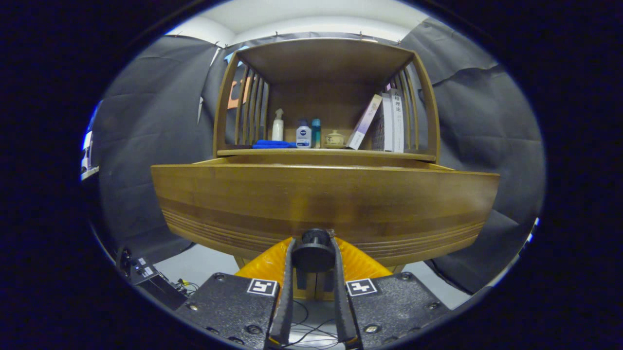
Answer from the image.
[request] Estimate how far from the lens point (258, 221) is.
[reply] 0.156 meters
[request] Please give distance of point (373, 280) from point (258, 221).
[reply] 0.132 meters
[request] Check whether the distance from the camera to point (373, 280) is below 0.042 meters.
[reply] no
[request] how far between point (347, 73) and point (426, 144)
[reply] 0.721 meters
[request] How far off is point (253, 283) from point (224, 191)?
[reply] 0.123 meters
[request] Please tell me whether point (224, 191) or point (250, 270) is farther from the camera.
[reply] point (224, 191)
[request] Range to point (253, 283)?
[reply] 0.062 meters
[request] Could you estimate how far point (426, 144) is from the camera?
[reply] 0.814 meters
